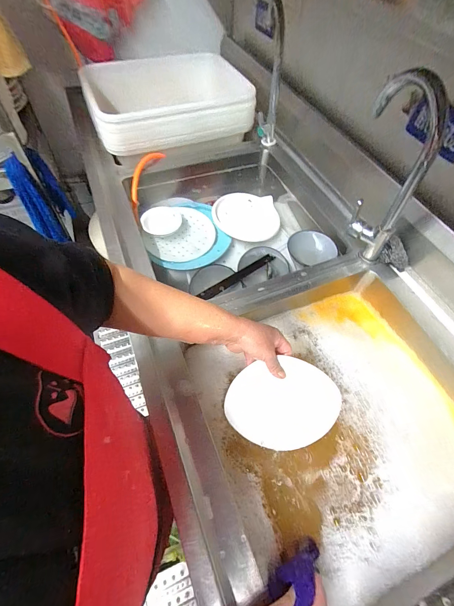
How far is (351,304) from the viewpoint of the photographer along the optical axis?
2.475ft

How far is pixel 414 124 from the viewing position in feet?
2.00

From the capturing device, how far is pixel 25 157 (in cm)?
88.4

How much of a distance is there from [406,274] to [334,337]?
227mm

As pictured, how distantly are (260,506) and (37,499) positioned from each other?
1.429 feet

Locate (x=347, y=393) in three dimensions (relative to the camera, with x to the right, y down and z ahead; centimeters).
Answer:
(26.4, 19.8, 61.9)

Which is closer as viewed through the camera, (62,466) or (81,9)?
(62,466)

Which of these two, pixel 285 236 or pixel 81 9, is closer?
pixel 285 236

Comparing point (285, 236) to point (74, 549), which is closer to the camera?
point (74, 549)

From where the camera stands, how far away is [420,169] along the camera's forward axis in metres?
0.52

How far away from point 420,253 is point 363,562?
60.7 cm

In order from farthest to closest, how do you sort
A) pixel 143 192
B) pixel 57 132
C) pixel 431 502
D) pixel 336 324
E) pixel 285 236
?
1. pixel 57 132
2. pixel 143 192
3. pixel 285 236
4. pixel 336 324
5. pixel 431 502

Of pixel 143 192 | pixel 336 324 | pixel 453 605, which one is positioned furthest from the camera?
pixel 143 192

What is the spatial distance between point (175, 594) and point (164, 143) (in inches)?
58.67

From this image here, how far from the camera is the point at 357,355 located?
2.143 feet

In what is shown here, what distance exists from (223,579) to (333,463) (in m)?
0.27

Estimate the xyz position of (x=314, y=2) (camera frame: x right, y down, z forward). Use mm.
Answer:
(224, -772, 727)

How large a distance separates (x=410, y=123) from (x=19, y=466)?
0.84 metres

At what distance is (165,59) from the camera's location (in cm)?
101.7

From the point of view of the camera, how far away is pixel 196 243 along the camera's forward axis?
809mm

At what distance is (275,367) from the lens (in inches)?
17.97

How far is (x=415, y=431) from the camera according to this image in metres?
0.57

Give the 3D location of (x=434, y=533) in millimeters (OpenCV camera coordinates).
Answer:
(355, 394, 484)
